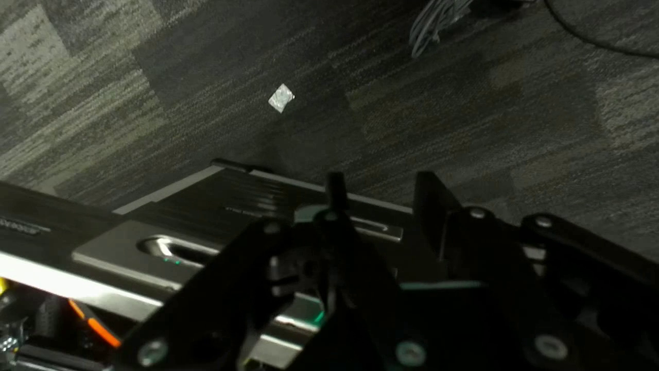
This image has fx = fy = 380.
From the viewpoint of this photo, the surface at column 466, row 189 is 91.6 centimetres away.
